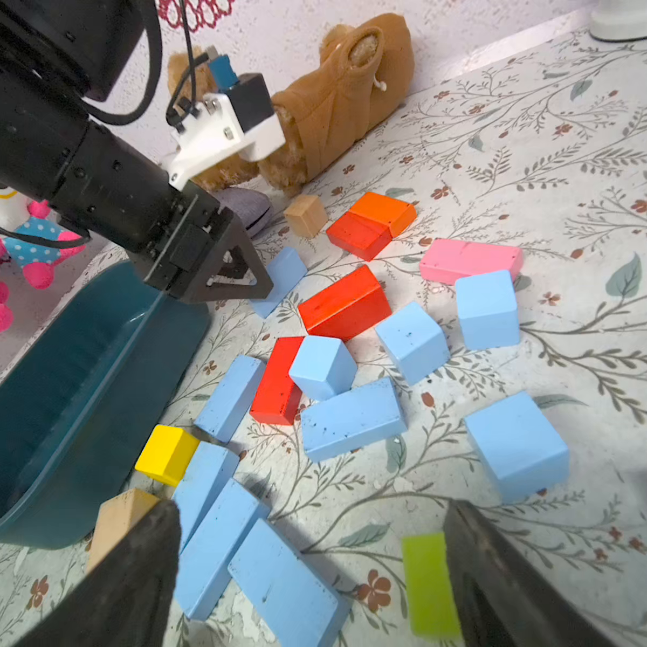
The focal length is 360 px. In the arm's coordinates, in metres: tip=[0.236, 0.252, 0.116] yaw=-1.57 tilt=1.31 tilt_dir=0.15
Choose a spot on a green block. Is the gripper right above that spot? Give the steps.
Green block: at (431, 596)
Going straight down, the gripper lands at: (405, 587)
Offset right in the picture ≈ 0.009 m
Offset up in the picture ≈ -0.003 m
Picture right, in the arm's axes = (cos(yaw), sin(yaw)) = (cos(-1.57), sin(-1.57)) = (0.001, -1.000)
Picture up, in the arm's axes = (-sin(yaw), cos(yaw)) = (1.000, 0.001)
Move = offset right × picture right + offset up × picture up = 0.009 × (0.001, -1.000) + (-0.003) × (1.000, 0.001) = (-0.003, -0.009) m
Target = tip + move = (0.236, 0.252) + (-0.003, -0.009) = (0.233, 0.243) m
Distance to move = √((-0.003)² + (-0.009)²) = 0.009 m
Lined up (within 0.02 m)? 0.009 < 0.02, so yes
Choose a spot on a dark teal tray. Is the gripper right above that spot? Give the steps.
Dark teal tray: at (93, 419)
Going straight down, the gripper lands at: (405, 587)
Offset right in the picture ≈ -0.195 m
Offset up in the picture ≈ 0.101 m
Picture right, in the arm's axes = (cos(yaw), sin(yaw)) = (cos(-1.57), sin(-1.57)) = (0.001, -1.000)
Picture up, in the arm's axes = (-sin(yaw), cos(yaw)) = (1.000, 0.001)
Move = offset right × picture right + offset up × picture up = -0.195 × (0.001, -1.000) + 0.101 × (1.000, 0.001) = (0.101, 0.195) m
Target = tip + move = (0.236, 0.252) + (0.101, 0.195) = (0.337, 0.447) m
Distance to move = √(0.101² + 0.195²) = 0.220 m
Lined up (within 0.02 m)? 0.220 ≥ 0.02, so no
